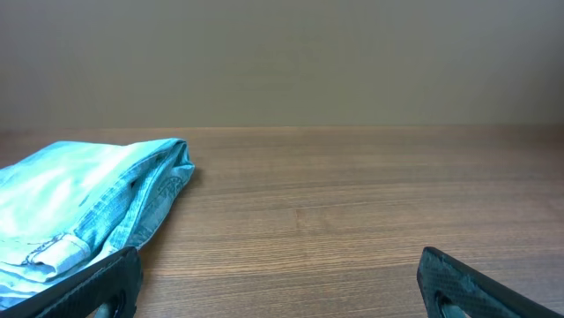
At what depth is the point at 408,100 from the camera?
2.071ft

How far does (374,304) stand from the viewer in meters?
0.271

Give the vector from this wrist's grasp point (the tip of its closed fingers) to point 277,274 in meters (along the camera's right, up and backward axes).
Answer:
(-0.005, -0.085, -0.201)

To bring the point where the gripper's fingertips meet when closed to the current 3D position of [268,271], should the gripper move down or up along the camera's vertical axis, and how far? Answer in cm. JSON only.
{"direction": "down", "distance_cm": 8.3}

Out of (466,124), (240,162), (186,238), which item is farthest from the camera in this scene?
(466,124)

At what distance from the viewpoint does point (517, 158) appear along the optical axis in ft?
1.802

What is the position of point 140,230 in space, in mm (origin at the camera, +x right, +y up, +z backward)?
(-151, -75, -302)

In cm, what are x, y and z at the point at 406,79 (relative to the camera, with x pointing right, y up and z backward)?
(26.3, 16.9, -60.5)

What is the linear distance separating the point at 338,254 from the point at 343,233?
36 millimetres

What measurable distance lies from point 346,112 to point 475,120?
32.6 cm

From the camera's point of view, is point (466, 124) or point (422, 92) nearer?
point (422, 92)

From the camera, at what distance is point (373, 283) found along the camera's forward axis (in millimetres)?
291

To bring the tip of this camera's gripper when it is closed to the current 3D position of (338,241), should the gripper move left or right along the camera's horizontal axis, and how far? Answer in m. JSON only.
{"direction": "right", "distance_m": 0.068}

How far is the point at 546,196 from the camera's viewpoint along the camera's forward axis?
0.440 metres

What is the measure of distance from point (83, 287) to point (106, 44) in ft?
1.867

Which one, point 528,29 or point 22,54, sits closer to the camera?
point 22,54

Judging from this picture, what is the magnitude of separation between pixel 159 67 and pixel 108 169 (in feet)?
0.866

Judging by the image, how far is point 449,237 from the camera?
354 millimetres

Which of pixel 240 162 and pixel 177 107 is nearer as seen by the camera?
pixel 240 162

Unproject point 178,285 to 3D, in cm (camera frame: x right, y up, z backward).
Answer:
(-10.3, -12.4, -28.0)

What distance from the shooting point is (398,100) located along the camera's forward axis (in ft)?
2.063

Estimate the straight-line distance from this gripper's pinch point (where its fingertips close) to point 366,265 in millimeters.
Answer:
249

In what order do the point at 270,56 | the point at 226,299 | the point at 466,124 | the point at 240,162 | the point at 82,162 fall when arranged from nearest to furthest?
the point at 226,299
the point at 82,162
the point at 240,162
the point at 270,56
the point at 466,124

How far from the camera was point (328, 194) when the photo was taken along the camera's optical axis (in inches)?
16.57

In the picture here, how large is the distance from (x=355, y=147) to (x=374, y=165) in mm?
67

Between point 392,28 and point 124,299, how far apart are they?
0.604 meters

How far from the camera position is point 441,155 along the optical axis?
546 millimetres
